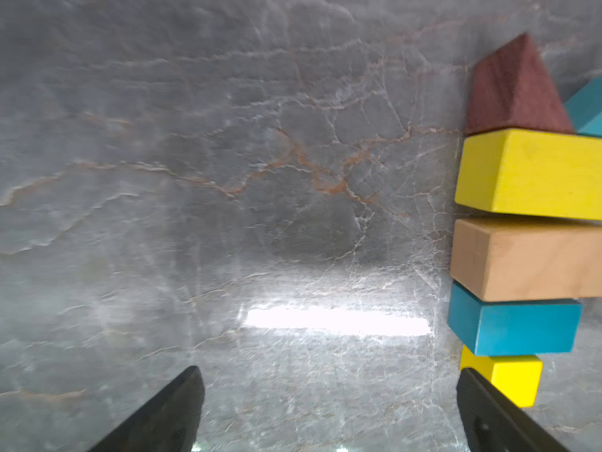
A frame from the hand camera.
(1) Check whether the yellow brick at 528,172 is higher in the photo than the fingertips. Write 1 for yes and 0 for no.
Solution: 1
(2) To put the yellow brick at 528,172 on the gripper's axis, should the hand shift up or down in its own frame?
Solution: up
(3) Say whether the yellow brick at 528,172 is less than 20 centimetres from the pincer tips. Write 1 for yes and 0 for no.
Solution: 1
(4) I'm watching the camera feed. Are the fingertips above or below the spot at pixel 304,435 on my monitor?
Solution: above
